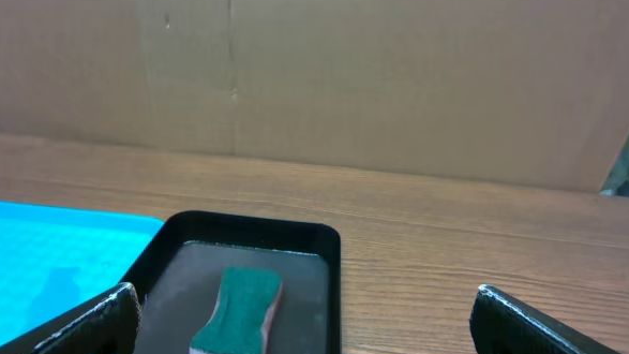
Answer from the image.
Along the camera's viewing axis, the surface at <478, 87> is 56 cm out.
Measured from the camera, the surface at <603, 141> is 59 cm away.
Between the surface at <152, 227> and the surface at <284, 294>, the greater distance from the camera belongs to the surface at <152, 227>.
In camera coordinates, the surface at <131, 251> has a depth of 38 cm.
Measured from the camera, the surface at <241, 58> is 56 cm away.
